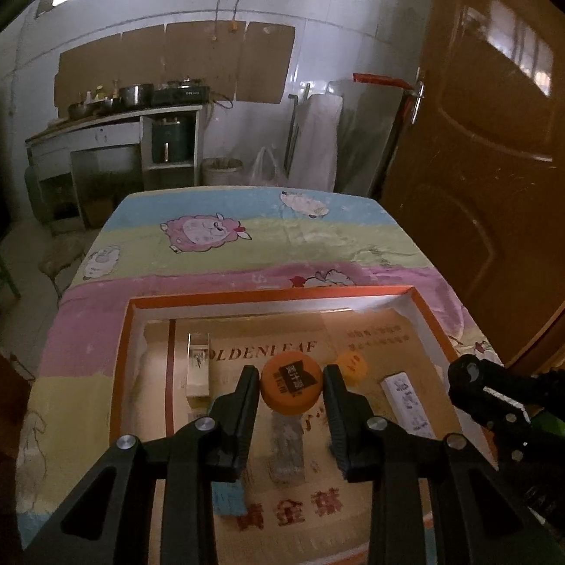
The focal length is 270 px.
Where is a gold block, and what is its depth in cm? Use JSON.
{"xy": [198, 370], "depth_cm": 18.8}
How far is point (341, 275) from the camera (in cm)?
33.3
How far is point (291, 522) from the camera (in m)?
0.138
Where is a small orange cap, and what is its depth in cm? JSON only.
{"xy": [351, 367], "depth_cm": 21.8}
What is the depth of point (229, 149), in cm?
165.5
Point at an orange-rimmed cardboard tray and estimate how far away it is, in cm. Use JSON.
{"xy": [269, 297], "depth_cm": 24.9}
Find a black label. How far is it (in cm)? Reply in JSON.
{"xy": [290, 383], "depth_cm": 11.5}
